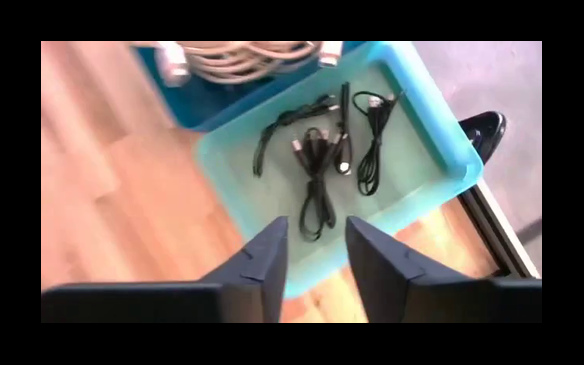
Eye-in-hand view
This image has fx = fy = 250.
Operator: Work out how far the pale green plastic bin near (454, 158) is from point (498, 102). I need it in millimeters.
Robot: 1161
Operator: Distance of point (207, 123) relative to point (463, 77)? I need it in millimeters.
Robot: 1281
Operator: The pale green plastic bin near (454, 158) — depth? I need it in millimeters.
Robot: 300
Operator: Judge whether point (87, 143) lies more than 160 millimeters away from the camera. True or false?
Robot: True
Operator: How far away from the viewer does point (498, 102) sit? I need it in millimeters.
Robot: 1141
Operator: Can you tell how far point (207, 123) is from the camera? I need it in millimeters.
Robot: 255
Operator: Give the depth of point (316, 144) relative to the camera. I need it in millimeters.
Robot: 309
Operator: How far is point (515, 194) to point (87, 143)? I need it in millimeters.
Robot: 1492
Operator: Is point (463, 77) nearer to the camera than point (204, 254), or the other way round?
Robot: point (204, 254)
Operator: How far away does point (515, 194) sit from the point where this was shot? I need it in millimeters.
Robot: 1127
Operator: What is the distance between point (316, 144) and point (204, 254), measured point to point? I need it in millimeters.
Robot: 197
